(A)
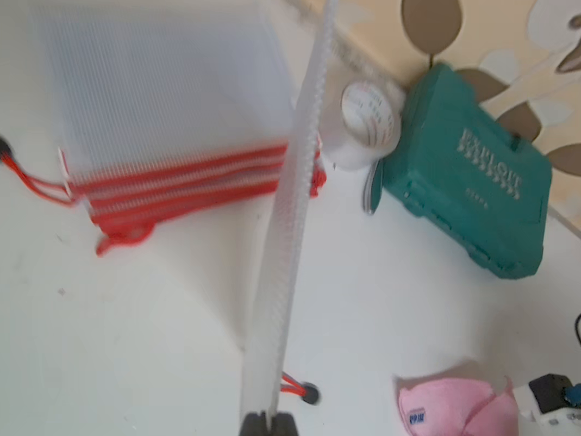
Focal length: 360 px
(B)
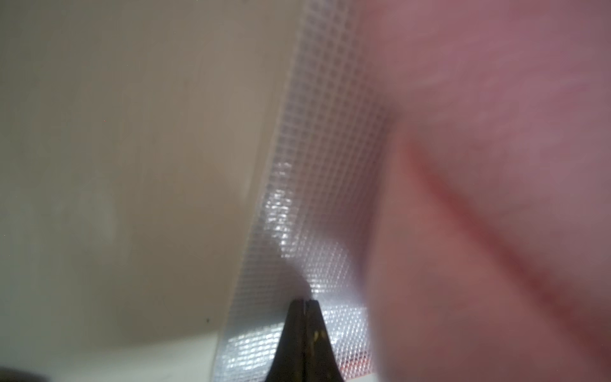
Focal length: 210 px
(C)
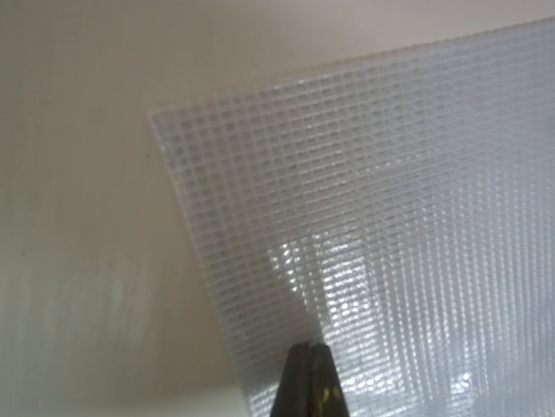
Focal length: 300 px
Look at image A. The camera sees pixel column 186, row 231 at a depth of 13.6 inches.
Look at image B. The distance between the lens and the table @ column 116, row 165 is 2.0 inches.
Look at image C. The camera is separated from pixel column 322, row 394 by 2.9 inches.
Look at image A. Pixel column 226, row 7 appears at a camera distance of 16.5 inches.
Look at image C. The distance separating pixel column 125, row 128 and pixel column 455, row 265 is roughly 4.1 inches.
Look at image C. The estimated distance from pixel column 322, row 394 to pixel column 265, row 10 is 3.5 inches.
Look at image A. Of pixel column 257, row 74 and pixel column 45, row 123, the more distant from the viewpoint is pixel column 257, row 74.
